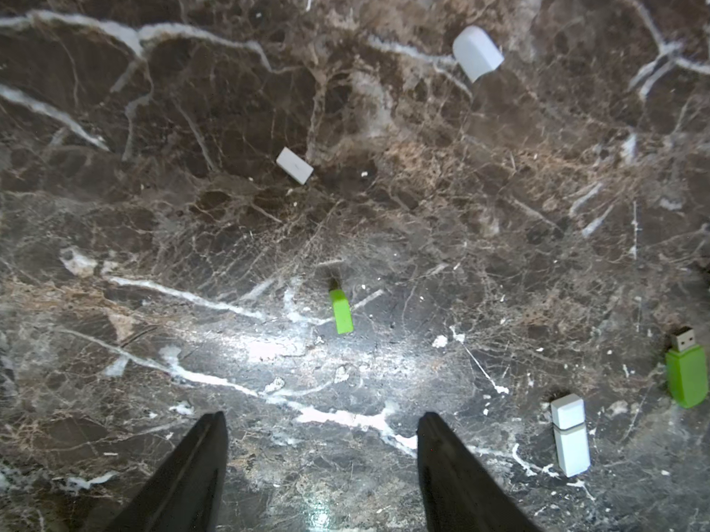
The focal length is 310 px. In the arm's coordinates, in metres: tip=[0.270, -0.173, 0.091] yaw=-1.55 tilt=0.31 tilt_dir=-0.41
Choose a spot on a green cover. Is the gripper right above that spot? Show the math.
Green cover: pixel (685, 363)
Going straight down, the gripper lands at: (300, 320)
Gap right in the image ~ 0.250 m
Gap up in the image ~ -0.038 m
Image right, in the arm's axes = (cos(yaw), sin(yaw)) = (cos(-1.55), sin(-1.55)) = (0.021, -1.000)
Image up, in the arm's axes = (-sin(yaw), cos(yaw)) = (1.000, 0.021)
Move = gap right * image right + gap up * image up = 0.250 * (0.021, -1.000) + (-0.038) * (1.000, 0.021) = (-0.033, -0.251) m
Goal = tip + move = (0.270, -0.173) + (-0.033, -0.251) = (0.237, -0.424) m
Length of the move = sqrt((-0.033)**2 + (-0.251)**2) = 0.253 m
Lined up (within 0.02 m)? 0.253 >= 0.02, so no
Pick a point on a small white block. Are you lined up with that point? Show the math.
Small white block: pixel (290, 162)
Going straight down, the gripper lands at: (300, 320)
Gap right in the image ~ -0.004 m
Gap up in the image ~ 0.079 m
Image right, in the arm's axes = (cos(yaw), sin(yaw)) = (cos(-1.55), sin(-1.55)) = (0.021, -1.000)
Image up, in the arm's axes = (-sin(yaw), cos(yaw)) = (1.000, 0.021)
Move = gap right * image right + gap up * image up = -0.004 * (0.021, -1.000) + 0.079 * (1.000, 0.021) = (0.079, 0.006) m
Goal = tip + move = (0.270, -0.173) + (0.079, 0.006) = (0.349, -0.167) m
Length of the move = sqrt(0.079**2 + 0.006**2) = 0.079 m
Lined up (within 0.02 m)? 0.079 >= 0.02, so no
